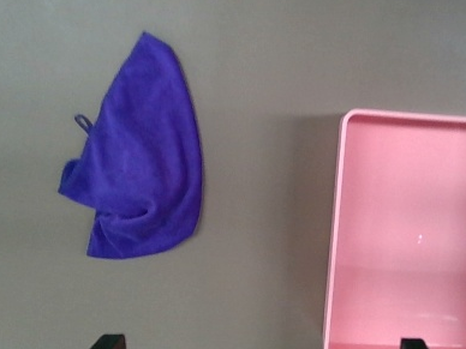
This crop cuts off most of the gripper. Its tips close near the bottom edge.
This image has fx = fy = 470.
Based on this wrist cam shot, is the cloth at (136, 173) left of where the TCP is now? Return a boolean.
true
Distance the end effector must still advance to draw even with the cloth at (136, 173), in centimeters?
38.4 cm
